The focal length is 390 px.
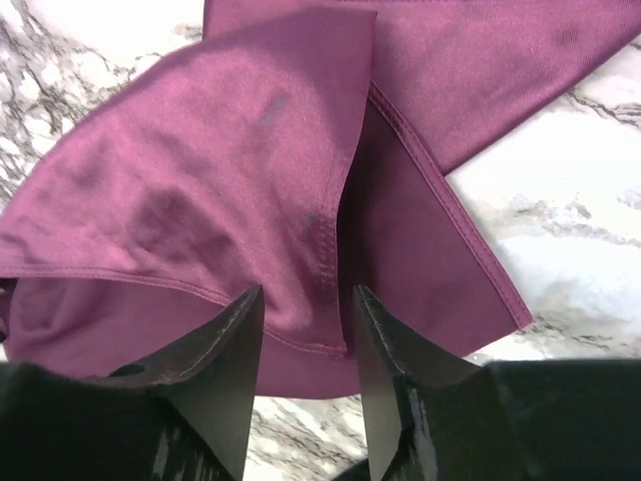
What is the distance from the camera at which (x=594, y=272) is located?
175mm

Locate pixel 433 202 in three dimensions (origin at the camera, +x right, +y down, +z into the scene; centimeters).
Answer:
(5.3, -1.9, 19.1)

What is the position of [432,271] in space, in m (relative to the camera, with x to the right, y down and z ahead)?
(0.054, 0.014, 0.194)

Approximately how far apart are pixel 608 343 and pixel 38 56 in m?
0.373

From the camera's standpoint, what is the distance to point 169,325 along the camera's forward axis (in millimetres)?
248

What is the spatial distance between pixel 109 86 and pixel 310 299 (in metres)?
0.192

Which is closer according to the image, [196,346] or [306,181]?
[196,346]

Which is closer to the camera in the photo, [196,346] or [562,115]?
[196,346]

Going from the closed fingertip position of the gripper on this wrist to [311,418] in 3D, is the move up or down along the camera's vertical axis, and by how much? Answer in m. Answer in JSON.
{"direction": "down", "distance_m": 0.091}

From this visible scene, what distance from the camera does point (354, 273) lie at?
0.202 m

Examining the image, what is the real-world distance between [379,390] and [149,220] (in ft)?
0.548

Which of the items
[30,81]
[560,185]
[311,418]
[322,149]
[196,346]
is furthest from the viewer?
[30,81]

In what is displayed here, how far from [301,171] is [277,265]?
0.146ft

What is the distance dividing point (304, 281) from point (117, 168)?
0.378 ft

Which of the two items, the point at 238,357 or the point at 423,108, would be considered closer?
the point at 238,357

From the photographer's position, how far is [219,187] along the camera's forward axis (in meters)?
0.180

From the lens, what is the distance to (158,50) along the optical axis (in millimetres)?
227

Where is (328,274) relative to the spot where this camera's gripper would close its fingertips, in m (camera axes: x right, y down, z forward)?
(0.008, -0.007, 0.013)

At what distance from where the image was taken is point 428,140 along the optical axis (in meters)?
0.188

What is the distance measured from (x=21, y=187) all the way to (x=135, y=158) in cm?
8.8

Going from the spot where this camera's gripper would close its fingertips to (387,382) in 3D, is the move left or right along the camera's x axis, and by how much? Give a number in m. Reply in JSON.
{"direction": "right", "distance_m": 0.017}

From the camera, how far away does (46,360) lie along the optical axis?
0.820ft

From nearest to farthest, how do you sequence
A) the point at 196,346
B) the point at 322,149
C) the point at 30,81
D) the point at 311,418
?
1. the point at 196,346
2. the point at 322,149
3. the point at 311,418
4. the point at 30,81

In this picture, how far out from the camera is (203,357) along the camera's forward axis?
0.081 meters

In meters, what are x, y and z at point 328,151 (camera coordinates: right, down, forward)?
(0.002, -0.035, 0.151)

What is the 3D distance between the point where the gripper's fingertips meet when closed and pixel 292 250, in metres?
0.027

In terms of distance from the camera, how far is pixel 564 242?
0.580 feet
